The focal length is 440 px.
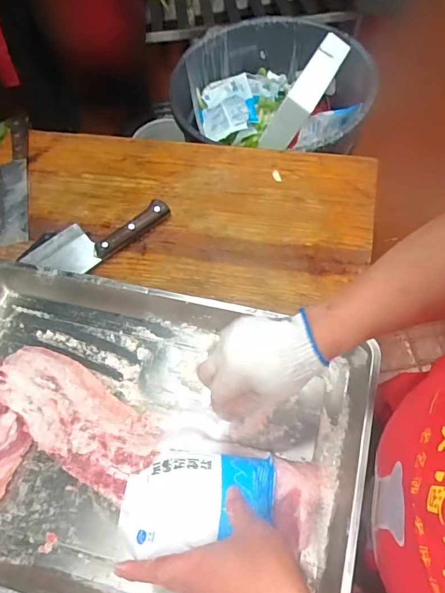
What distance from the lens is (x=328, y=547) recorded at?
19.42 inches

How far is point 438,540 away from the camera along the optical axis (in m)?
0.262

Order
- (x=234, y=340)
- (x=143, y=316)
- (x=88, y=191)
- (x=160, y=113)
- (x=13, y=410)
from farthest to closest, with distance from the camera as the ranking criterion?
1. (x=160, y=113)
2. (x=88, y=191)
3. (x=143, y=316)
4. (x=13, y=410)
5. (x=234, y=340)

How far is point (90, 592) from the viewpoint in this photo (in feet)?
1.619

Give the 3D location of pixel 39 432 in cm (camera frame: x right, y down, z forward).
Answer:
(-22.9, 17.1, 56.1)

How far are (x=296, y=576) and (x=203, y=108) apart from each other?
3.710 ft

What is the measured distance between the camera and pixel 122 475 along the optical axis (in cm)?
51.2

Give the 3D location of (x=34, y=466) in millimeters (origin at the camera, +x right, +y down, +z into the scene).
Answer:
(-245, 221, 580)

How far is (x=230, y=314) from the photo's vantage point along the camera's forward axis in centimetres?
61.2

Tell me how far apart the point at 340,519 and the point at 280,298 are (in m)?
0.356

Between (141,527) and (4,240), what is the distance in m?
0.679

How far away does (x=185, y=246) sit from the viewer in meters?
0.833

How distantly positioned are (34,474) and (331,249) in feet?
1.894

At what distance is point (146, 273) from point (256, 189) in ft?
0.894

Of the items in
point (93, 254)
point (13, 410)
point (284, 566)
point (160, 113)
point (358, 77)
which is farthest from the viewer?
point (160, 113)

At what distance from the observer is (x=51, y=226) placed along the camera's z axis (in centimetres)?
89.8

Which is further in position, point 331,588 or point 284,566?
point 331,588

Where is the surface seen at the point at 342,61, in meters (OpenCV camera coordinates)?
(0.298, -0.581, 1.115)

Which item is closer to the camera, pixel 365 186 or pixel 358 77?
pixel 365 186

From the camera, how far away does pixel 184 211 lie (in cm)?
87.5

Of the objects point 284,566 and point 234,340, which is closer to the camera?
point 284,566

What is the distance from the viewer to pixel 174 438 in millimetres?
545

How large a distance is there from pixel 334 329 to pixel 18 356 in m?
0.441
